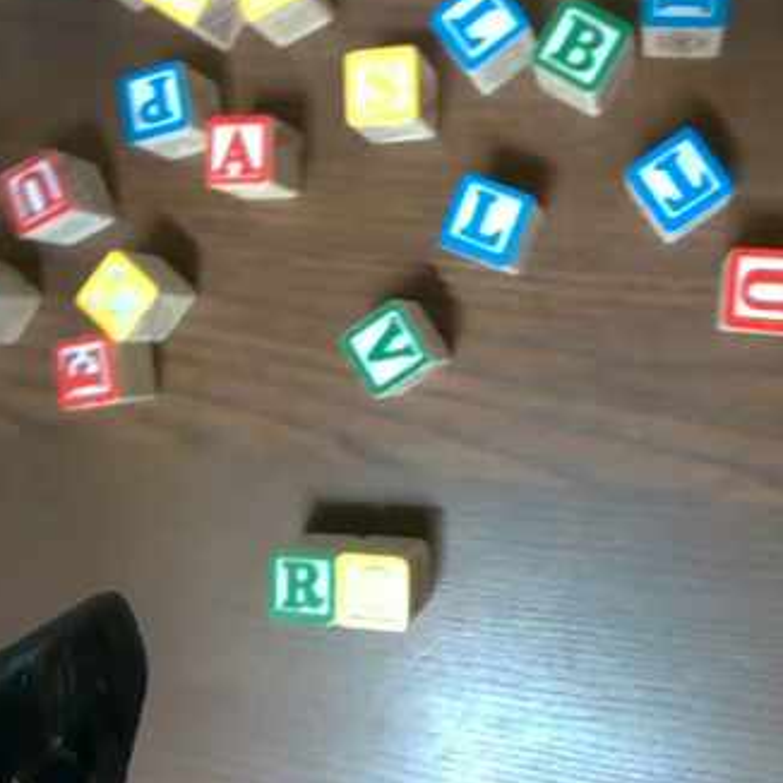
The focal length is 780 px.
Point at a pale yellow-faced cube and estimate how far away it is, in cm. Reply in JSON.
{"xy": [138, 296], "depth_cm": 33.3}
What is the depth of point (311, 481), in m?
0.350
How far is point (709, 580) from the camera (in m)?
0.317
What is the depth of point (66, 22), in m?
0.374
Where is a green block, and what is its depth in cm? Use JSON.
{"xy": [584, 42], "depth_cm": 29.7}
